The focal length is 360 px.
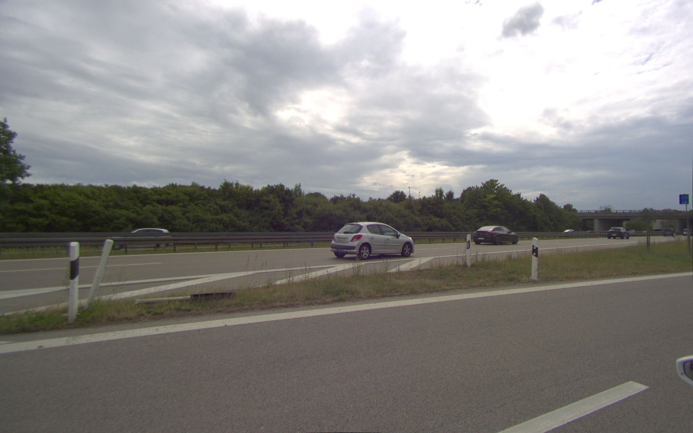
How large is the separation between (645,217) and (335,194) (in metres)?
56.6

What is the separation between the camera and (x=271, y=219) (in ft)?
135

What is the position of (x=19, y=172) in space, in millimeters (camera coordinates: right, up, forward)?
(-27542, 3723, 29673)

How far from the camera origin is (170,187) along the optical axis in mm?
39199

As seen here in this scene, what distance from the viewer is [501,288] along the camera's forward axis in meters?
7.61

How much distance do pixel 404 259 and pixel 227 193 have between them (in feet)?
116

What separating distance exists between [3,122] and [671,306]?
43.6 m

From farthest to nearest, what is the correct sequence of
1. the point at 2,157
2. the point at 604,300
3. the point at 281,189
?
1. the point at 281,189
2. the point at 2,157
3. the point at 604,300

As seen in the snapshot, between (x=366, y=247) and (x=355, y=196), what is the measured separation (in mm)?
44132

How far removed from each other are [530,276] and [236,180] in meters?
40.5

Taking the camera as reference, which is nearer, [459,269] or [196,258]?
[459,269]

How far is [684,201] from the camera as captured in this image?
68.9 feet

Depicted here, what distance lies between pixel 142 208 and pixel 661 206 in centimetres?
3983

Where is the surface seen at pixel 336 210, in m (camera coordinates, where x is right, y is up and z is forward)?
(-1.74, 1.12, 47.58)

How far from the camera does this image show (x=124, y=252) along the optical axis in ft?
48.2

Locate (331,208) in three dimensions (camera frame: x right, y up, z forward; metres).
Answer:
(-2.32, 1.43, 47.27)

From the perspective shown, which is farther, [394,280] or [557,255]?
[557,255]

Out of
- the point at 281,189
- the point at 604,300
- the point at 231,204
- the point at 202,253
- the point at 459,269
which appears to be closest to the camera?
the point at 604,300

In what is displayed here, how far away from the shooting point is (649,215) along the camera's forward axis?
73.1ft

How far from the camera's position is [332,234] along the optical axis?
42.8 ft

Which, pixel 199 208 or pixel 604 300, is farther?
pixel 199 208

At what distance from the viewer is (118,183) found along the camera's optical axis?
35.3m

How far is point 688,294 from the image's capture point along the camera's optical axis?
24.7 feet
